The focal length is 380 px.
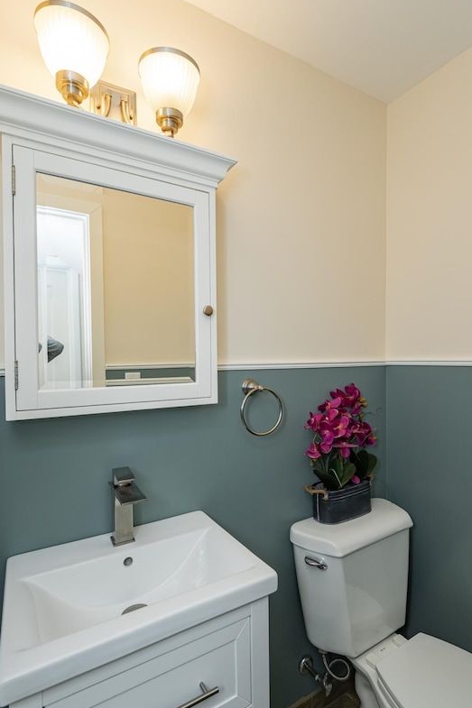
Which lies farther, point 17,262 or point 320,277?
point 320,277

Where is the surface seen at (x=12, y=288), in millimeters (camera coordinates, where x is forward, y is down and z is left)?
(871, -148, 510)

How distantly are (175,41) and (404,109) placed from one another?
39.4 inches

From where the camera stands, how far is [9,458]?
36.6 inches

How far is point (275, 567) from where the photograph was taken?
1.33m

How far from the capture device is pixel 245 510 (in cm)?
127

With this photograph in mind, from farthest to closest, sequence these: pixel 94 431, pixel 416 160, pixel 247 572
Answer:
pixel 416 160, pixel 94 431, pixel 247 572

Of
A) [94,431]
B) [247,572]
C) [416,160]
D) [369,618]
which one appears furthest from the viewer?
[416,160]

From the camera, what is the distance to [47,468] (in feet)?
3.18

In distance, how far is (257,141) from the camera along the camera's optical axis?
4.41 ft

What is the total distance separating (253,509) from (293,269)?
87 cm

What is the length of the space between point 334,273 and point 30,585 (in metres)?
1.38

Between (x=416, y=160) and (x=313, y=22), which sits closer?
(x=313, y=22)

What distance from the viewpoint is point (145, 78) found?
1064mm

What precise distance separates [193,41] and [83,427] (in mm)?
1231

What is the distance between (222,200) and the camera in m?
1.27

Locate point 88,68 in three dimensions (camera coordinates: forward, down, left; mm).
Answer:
(959, -700, 361)

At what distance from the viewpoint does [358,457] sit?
139cm

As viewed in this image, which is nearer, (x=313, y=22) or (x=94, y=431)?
(x=94, y=431)

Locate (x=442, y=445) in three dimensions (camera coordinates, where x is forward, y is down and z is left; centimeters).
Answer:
(145, 36, -80)

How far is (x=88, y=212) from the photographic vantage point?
1005 millimetres

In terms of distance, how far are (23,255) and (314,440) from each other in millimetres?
1079

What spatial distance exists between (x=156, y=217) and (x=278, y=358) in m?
0.62
